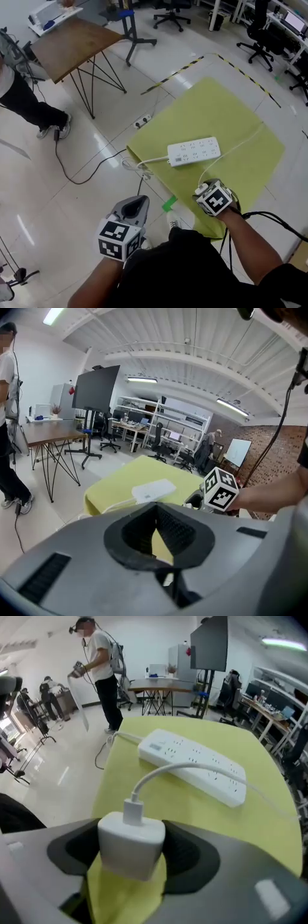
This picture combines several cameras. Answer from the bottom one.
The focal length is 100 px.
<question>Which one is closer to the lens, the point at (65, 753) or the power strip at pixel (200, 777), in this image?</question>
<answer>The power strip at pixel (200, 777)</answer>
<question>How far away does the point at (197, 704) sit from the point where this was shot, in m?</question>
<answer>2.487 meters</answer>
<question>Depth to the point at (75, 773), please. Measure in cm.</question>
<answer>102.4 centimeters</answer>
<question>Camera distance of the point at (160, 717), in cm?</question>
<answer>33.6 centimeters</answer>
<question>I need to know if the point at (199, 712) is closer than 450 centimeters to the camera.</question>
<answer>Yes</answer>
